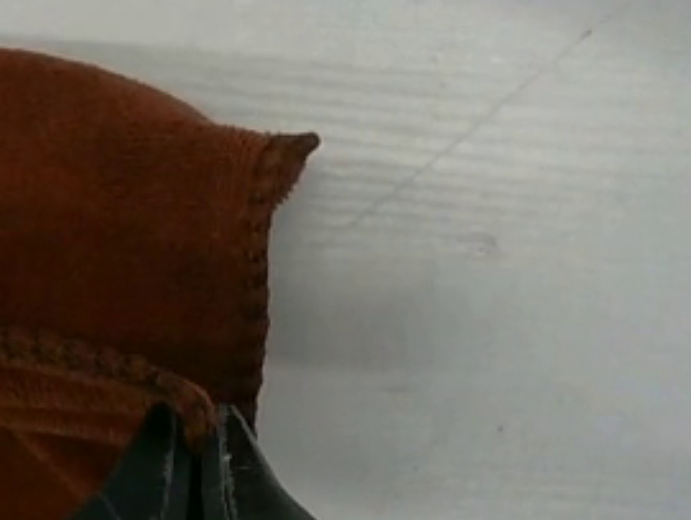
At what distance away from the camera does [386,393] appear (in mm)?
221

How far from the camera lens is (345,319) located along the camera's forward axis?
0.221 meters

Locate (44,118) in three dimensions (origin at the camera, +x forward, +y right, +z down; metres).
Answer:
(0.214, -0.066, -0.031)

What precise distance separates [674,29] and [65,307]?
14.3cm

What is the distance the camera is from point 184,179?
213 mm

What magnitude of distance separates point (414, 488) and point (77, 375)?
7.7 centimetres

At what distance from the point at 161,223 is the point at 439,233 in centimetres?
6.0

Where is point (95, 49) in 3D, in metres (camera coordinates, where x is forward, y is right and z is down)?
(0.220, -0.056, -0.047)

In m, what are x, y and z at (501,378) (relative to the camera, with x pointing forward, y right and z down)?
(0.222, 0.033, 0.026)

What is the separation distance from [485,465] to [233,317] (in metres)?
0.064

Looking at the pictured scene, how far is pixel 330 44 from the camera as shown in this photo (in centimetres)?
22.2

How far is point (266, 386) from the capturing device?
8.67 inches

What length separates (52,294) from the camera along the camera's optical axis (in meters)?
0.214

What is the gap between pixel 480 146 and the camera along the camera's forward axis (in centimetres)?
22.3

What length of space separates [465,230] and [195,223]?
58 millimetres

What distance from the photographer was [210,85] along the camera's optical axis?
0.724 ft

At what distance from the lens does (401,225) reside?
222mm

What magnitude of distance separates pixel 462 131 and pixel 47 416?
0.108m
